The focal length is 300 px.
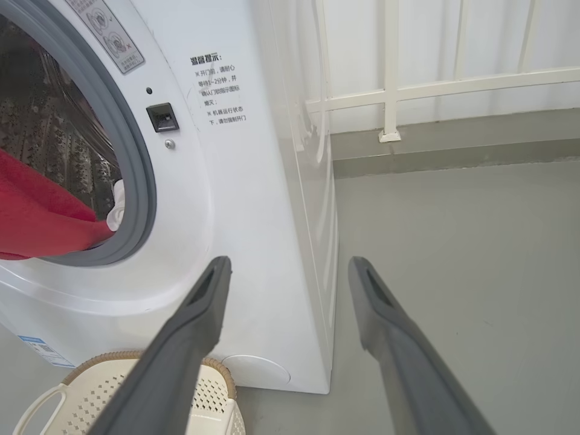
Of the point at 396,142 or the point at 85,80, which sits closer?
the point at 85,80

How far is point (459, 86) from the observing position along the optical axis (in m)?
1.066

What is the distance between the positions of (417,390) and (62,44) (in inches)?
12.52

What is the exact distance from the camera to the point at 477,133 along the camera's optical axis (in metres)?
1.077

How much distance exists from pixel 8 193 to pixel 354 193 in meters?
0.900

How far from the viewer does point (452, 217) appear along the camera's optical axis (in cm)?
83.5

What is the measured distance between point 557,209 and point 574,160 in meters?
0.319

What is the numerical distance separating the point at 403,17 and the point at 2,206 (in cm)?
115.3

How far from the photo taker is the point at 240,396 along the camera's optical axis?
0.504 metres

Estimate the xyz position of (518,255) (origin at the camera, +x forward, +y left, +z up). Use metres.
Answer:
(0.679, -0.526, -0.089)

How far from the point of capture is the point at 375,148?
111.3 centimetres

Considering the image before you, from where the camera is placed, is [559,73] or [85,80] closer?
[85,80]

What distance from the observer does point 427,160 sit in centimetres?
104.8

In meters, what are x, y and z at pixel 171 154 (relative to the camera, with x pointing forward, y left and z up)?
(0.272, 0.109, 0.057)

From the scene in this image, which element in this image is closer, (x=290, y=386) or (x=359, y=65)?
(x=290, y=386)

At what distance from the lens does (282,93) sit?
0.808ft

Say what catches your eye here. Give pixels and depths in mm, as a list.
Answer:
- white railing [390,72]: 1047 mm

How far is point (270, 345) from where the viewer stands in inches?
15.61
